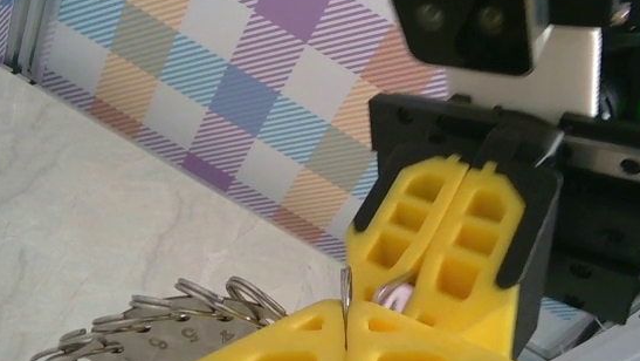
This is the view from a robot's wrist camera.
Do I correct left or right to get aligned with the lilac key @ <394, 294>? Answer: right
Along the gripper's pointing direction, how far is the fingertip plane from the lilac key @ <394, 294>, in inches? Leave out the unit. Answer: 0.7
